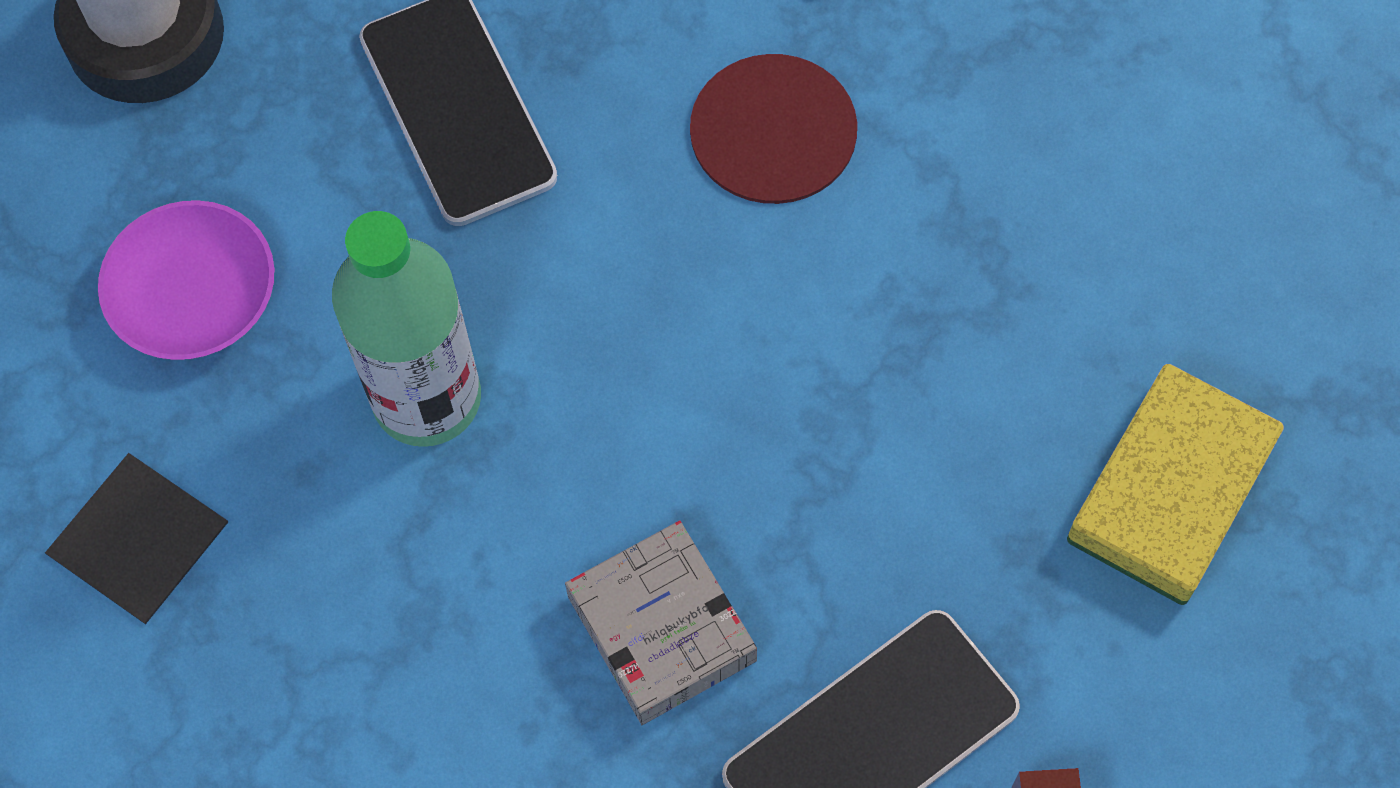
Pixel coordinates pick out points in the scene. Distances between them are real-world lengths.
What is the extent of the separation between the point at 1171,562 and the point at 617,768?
313mm

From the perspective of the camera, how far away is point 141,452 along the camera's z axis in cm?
127.6

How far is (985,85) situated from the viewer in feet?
4.460

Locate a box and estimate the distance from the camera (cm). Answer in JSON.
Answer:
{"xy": [661, 622], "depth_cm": 120.5}

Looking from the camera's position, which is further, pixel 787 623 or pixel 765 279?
pixel 765 279

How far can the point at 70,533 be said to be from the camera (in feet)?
4.116

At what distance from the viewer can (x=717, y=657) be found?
1197mm

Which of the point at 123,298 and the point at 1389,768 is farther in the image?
the point at 123,298

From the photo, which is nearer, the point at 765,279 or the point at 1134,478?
the point at 1134,478

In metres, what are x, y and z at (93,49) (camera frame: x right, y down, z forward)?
(-0.354, -0.201, 1.336)

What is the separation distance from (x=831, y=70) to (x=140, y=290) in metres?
0.424

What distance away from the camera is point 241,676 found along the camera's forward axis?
1.225 metres

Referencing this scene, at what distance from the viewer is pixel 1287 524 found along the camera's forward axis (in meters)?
1.250

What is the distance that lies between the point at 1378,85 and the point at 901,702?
0.479 m

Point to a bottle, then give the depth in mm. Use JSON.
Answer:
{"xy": [405, 332], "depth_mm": 1144}

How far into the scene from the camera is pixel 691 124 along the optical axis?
1347 mm

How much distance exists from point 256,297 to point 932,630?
0.425 m

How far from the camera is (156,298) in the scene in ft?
4.291

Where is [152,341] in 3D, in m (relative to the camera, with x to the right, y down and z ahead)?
(-0.309, -0.030, 1.291)
